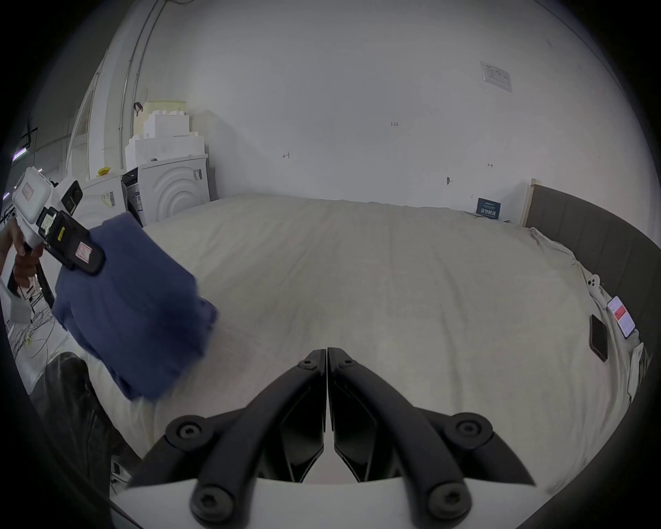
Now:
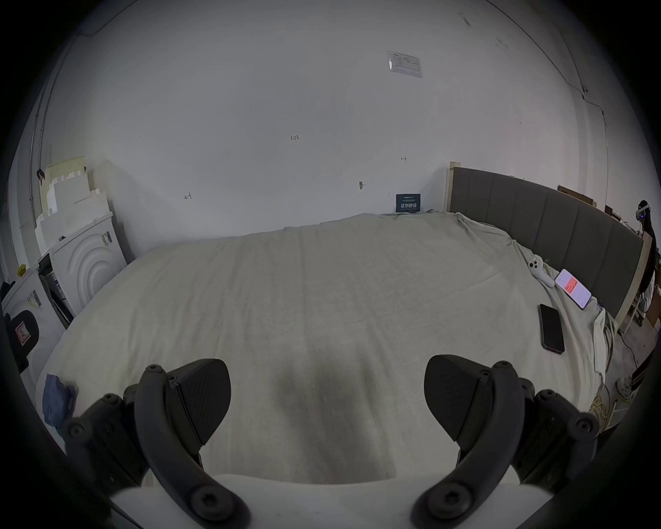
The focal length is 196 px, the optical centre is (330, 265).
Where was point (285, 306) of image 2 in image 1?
[372, 243]
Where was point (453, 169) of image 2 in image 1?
[534, 187]
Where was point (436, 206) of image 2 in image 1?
[513, 220]
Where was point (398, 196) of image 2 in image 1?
[479, 200]
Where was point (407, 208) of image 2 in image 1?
[486, 214]
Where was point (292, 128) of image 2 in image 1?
[393, 115]
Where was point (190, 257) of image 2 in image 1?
[279, 203]
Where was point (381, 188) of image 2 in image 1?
[465, 189]
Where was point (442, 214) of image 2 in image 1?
[518, 227]
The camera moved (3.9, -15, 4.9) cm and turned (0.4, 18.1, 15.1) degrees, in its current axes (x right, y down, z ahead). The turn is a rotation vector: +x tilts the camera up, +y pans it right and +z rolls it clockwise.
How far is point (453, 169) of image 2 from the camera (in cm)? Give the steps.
Match in image 1: (534, 187)
Lens distortion: too large to triangulate
Depth by eye ≈ 94.6 cm
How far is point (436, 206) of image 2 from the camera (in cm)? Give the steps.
Match in image 1: (513, 220)
Lens distortion: too large to triangulate
Depth by eye ≈ 114.7 cm
